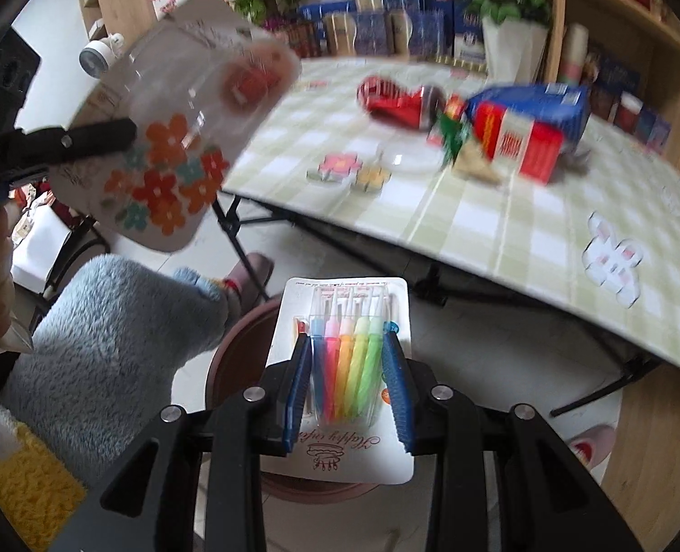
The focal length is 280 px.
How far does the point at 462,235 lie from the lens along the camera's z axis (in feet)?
0.62

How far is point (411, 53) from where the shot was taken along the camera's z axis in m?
0.66

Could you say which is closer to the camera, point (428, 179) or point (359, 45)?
point (428, 179)

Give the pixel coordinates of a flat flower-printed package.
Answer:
(175, 133)

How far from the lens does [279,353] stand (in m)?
0.13

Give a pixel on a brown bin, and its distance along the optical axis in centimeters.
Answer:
(233,345), 33.5 centimeters

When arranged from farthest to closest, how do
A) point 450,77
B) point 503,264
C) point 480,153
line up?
point 450,77 > point 480,153 > point 503,264

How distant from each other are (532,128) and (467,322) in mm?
554

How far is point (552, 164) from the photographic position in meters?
0.19

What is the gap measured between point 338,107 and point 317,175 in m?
0.17

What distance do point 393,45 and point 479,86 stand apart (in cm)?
47.5

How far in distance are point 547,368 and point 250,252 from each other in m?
0.90

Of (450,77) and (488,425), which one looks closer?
(488,425)

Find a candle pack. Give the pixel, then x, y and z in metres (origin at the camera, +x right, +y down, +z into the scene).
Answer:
(347,368), at (0.003, 0.041, 0.118)

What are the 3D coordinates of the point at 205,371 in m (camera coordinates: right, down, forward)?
(-0.377, 0.267, 0.686)

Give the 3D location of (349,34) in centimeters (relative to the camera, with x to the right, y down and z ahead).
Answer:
(2.3, -78.1, 64.9)

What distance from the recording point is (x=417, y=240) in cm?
19.1

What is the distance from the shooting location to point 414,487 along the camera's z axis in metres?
0.46

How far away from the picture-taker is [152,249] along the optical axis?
0.447ft

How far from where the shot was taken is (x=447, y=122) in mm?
219
